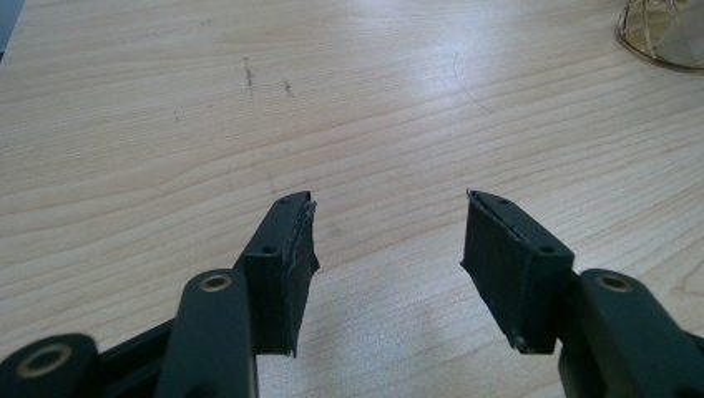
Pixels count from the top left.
Along the camera's viewing axis, the point at (595, 138) is 7.1 inches out.
Given the point at (123, 188) and the point at (394, 63), the farther one from the lens is the point at (394, 63).
Seen from the camera, the point at (347, 92) lies at a depth of 8.1 inches.
Given the point at (40, 239) and the point at (113, 90), the farther one from the lens is the point at (113, 90).
The distance between the lens and the point at (684, 155) is 6.8 inches.
